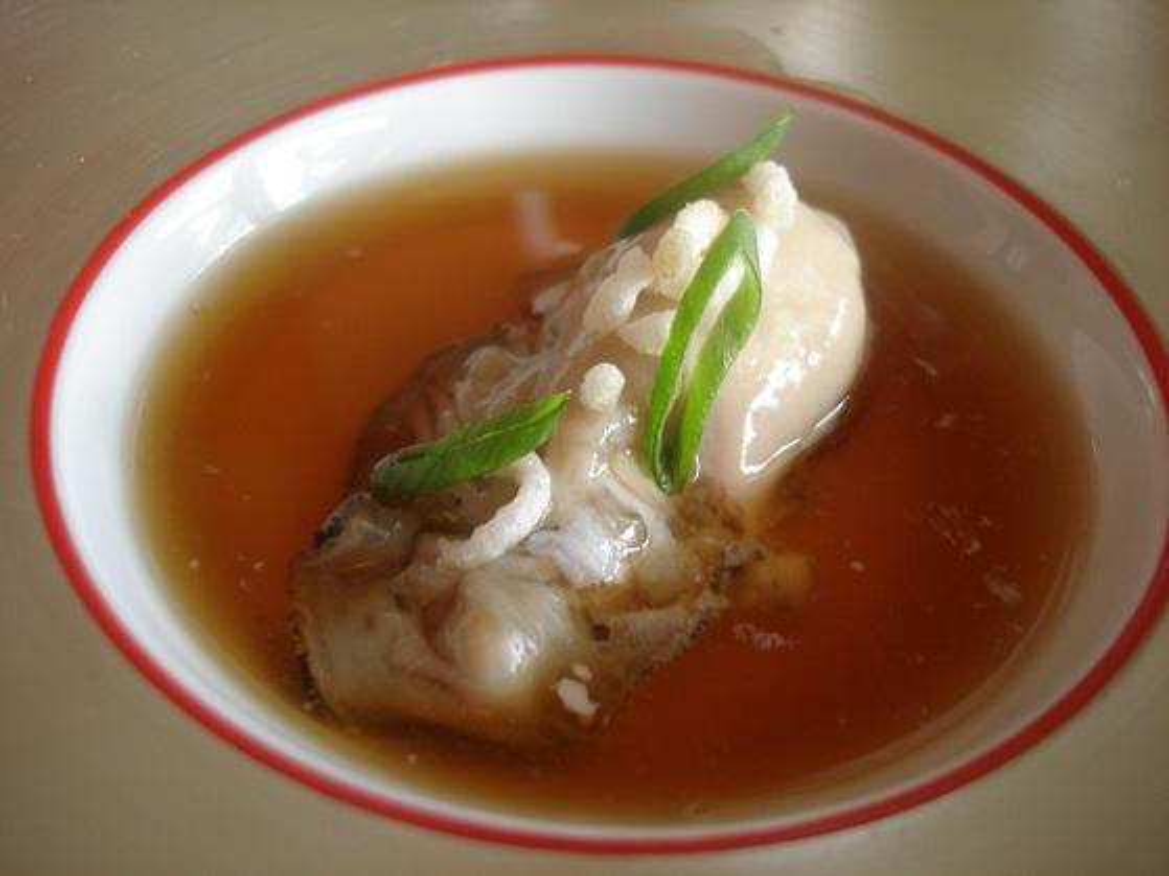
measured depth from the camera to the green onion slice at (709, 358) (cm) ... 17.0
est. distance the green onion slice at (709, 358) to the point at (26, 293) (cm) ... 6.3
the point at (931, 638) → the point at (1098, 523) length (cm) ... 1.9
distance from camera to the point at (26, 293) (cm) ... 18.2
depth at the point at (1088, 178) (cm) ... 20.1
